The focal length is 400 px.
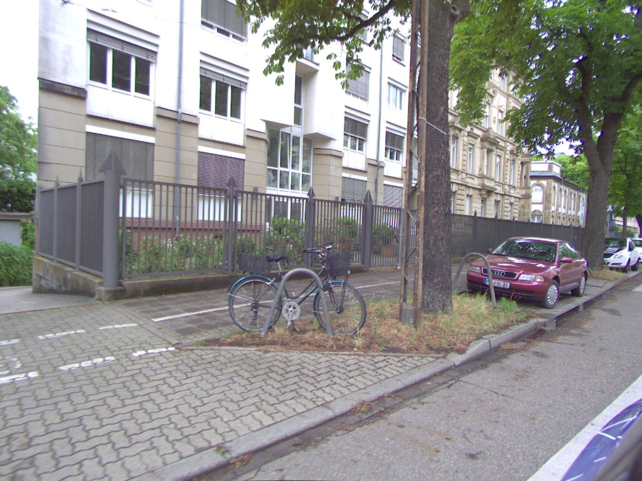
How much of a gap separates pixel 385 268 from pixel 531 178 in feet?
144

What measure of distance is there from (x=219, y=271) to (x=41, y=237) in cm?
542

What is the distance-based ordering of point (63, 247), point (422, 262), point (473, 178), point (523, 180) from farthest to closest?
point (523, 180), point (473, 178), point (63, 247), point (422, 262)

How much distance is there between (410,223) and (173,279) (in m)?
4.42

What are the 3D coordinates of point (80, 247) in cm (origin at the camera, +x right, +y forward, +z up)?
(-489, 775, -14)

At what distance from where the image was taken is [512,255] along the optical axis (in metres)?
9.33

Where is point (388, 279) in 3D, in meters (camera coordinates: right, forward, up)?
(1.70, 10.29, -0.95)

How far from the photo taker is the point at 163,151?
43.0 feet

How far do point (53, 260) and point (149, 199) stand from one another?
430 cm

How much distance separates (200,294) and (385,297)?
139 inches

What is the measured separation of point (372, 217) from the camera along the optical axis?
12.2 metres

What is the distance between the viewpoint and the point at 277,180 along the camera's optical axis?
22.0 m

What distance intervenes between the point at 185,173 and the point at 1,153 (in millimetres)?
19469

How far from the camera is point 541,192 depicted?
162 feet

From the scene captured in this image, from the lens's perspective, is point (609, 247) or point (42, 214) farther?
point (609, 247)

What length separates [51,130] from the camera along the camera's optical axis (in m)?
10.6

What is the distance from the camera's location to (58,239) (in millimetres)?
8918

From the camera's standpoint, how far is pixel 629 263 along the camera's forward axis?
1761 cm

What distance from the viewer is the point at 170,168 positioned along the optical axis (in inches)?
524

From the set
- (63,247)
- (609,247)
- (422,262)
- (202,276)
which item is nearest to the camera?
(422,262)

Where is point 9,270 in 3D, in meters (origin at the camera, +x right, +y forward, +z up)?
(-13.63, 16.42, -1.26)

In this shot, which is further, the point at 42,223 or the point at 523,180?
the point at 523,180

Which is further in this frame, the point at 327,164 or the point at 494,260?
the point at 327,164
